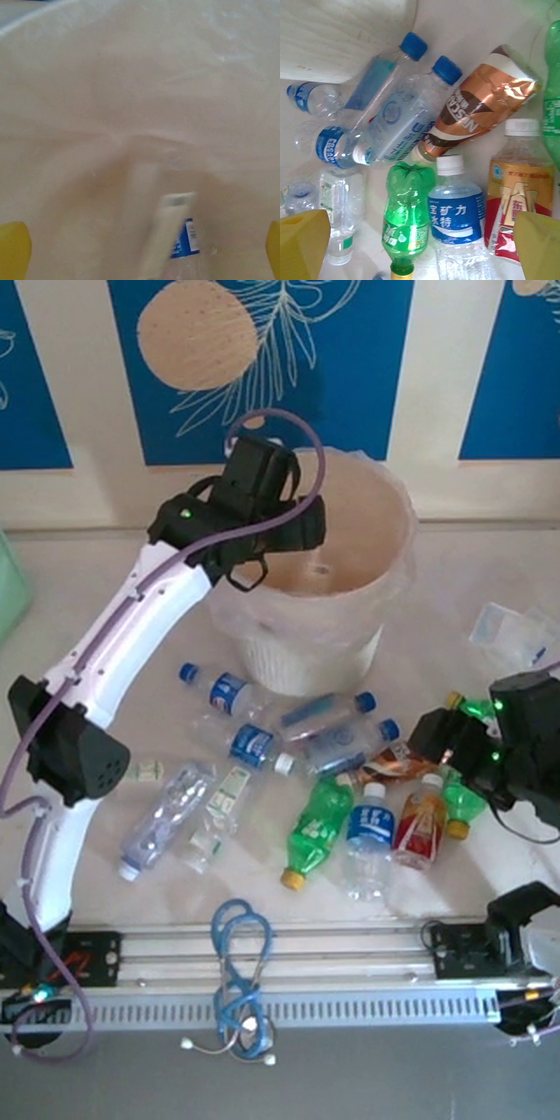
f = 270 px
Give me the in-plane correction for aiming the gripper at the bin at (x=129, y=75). 1 centimetre left; 3 centimetres up
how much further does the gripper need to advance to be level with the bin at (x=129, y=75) 11 centimetres
